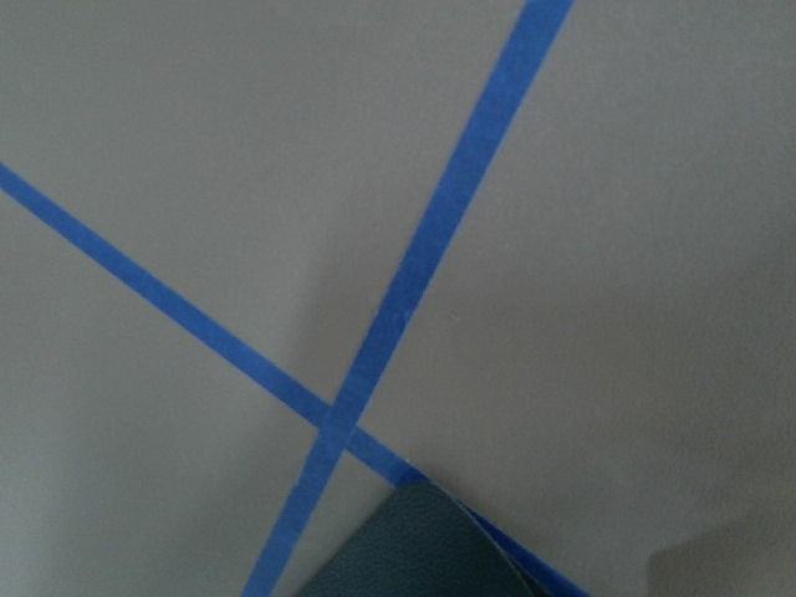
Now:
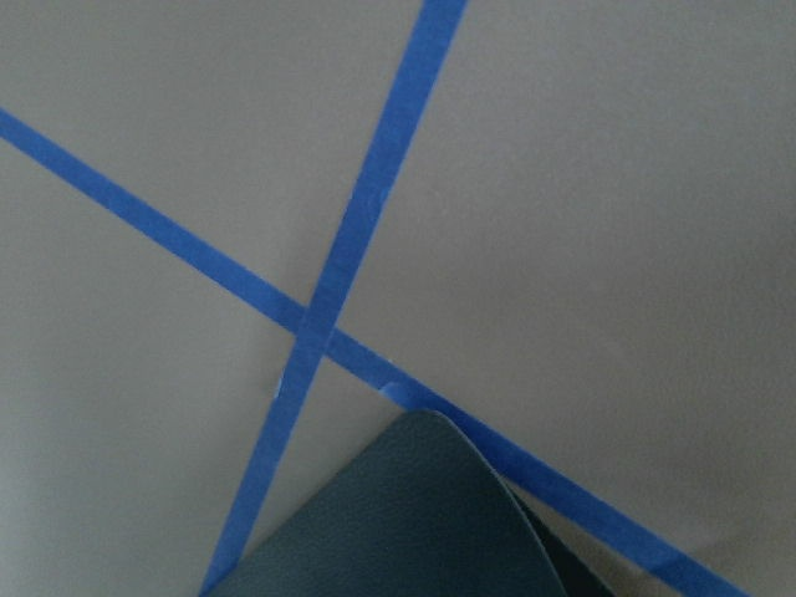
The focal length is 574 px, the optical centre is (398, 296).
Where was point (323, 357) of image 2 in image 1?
[344, 451]
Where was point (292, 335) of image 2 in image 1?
[316, 429]
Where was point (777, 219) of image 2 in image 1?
[765, 373]
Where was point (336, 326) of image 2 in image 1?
[358, 425]
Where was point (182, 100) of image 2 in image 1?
[221, 209]
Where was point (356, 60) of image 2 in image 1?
[387, 194]
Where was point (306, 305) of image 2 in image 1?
[330, 403]
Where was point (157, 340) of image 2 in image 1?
[184, 420]
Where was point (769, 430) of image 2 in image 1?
[754, 555]
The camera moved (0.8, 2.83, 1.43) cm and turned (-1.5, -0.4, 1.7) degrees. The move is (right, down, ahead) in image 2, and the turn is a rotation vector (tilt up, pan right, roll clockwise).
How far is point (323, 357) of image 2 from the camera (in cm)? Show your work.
Same point in image 1: (344, 451)
Lens distortion: small
Corrected for the turn = (344, 451) rotated by (1.5, 0.4, -1.7) degrees = (353, 436)
Parallax in y = 436 - 357 = 79 px
Pixels from centre = 436 - 296 = 140 px
Depth = (focal length × move down - pixels from centre × move ahead) / parallax = (574 × 2.83 - 140 × 1.43) / 79 = (1624.42 - 200.2) / 79 = 1424.22 / 79 = 18.0 cm
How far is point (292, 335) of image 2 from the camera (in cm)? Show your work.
Same point in image 1: (316, 429)
Lens distortion: small
Corrected for the turn = (316, 429) rotated by (1.5, 0.4, -1.7) degrees = (324, 415)
Parallax in y = 415 - 335 = 80 px
Pixels from centre = 415 - 296 = 119 px
Depth = (focal length × move down - pixels from centre × move ahead) / parallax = (574 × 2.83 - 119 × 1.43) / 80 = (1624.42 - 170.17) / 80 = 1454.25 / 80 = 18.2 cm
